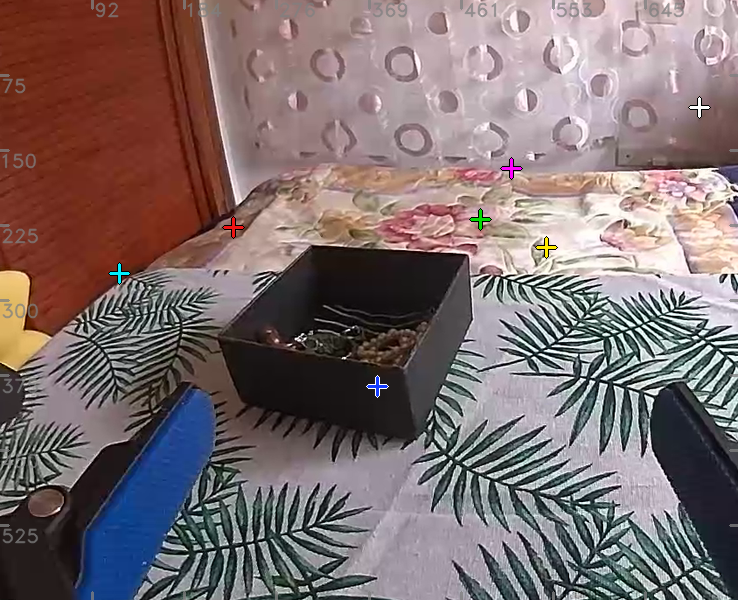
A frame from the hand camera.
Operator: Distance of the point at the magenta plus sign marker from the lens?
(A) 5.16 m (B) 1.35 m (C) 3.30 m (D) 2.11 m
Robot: (D) 2.11 m
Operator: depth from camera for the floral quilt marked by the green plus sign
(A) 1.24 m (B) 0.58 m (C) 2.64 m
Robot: (A) 1.24 m
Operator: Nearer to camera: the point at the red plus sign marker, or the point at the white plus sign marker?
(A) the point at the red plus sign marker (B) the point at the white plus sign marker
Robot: (A) the point at the red plus sign marker
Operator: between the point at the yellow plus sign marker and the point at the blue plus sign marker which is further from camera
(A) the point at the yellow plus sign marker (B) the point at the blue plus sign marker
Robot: (A) the point at the yellow plus sign marker
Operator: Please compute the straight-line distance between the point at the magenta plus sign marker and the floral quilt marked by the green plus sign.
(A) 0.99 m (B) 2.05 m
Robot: (A) 0.99 m
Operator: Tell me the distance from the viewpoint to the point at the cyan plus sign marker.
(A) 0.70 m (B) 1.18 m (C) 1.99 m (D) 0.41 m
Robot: (B) 1.18 m
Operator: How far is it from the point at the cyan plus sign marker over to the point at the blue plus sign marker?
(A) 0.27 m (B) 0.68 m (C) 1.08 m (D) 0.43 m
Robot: (C) 1.08 m
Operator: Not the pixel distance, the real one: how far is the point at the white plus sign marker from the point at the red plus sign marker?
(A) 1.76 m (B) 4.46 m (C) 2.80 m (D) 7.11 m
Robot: (A) 1.76 m
